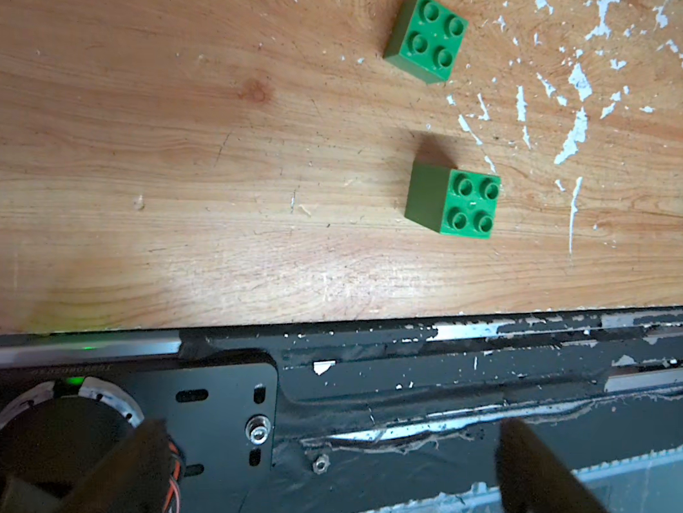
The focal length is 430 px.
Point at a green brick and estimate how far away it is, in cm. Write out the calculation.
Pixel: (428, 34)
Edge pixels: (395, 26), (458, 51)
Apparent size = √((458 - 395)² + (51 - 26)²) = 68 px
Real size ≈ 3.5 cm
Depth = focal length · real size / apparent size = 430 · 3.5 / 68 = 22.1 cm
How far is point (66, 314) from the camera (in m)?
0.203
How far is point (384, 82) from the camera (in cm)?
23.6
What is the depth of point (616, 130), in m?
0.293
